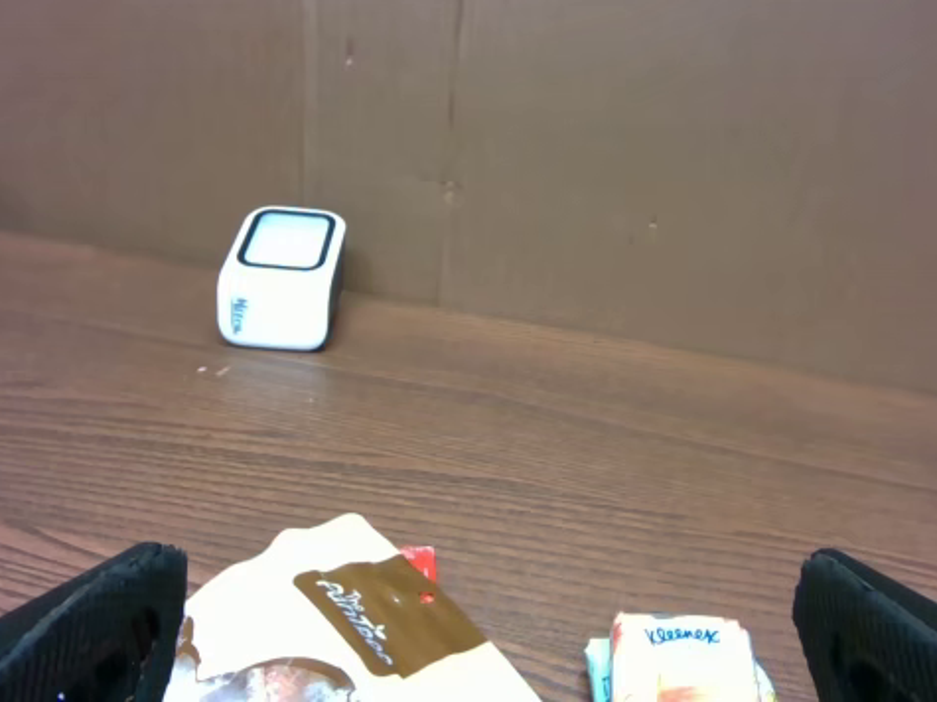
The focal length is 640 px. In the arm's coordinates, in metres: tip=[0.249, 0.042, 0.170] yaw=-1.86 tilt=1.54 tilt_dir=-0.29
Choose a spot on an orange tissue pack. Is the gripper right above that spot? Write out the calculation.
Orange tissue pack: pixel (681, 659)
Spot straight below the gripper: below the image
Error right in the image ≈ 0.082 m
Error up in the image ≈ 0.089 m
Image right, in the arm's axes = (cos(yaw), sin(yaw)) = (cos(-1.86), sin(-1.86)) = (-0.285, -0.958)
Image up, in the arm's axes = (-sin(yaw), cos(yaw)) = (0.958, -0.285)
Move = error right · image right + error up · image up = 0.082 · (-0.285, -0.958) + 0.089 · (0.958, -0.285) = (0.062, -0.104) m
New position = tip + move = (0.249, 0.042) + (0.062, -0.104) = (0.311, -0.062) m
Length of the move = √(0.062² + (-0.104)²) = 0.121 m
Lined up (within 0.02 m)? 0.121 ≥ 0.02, so no
